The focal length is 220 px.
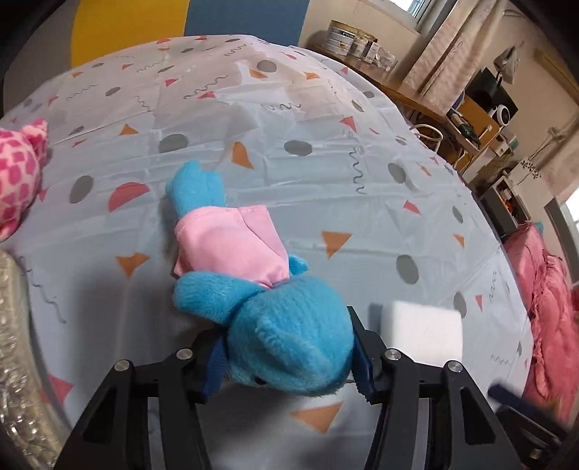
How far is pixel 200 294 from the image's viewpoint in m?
0.085

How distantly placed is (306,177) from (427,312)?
0.164m

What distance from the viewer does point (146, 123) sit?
0.620 ft

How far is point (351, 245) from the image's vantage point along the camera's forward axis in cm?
18.6

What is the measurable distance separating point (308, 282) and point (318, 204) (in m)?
0.119

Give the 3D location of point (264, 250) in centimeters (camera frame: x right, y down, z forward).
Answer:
(-1.2, -0.1, 11.3)

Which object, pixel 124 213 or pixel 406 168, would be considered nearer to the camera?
pixel 124 213

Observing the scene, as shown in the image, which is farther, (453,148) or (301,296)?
(453,148)

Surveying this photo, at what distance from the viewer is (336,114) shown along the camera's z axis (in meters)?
0.245

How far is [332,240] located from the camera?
0.597ft

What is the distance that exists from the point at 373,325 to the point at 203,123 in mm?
247

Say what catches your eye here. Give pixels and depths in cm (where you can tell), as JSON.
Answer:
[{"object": "cluttered wooden desk", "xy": [398, 90]}, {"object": "sponge", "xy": [423, 332], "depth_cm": 14.2}, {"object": "pink checked plush", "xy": [18, 180]}, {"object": "patterned tablecloth", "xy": [325, 180], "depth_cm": 21.1}, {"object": "blue plush toy", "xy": [289, 343], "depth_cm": 7.2}]

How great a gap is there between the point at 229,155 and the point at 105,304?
15.7 centimetres

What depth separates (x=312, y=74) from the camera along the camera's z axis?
26.1 centimetres

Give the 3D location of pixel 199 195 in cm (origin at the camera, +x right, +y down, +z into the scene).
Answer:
(-5.2, -3.4, 12.0)

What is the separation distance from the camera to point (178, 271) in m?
0.120

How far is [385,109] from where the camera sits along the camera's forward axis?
0.416 meters

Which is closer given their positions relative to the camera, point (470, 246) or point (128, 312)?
point (128, 312)
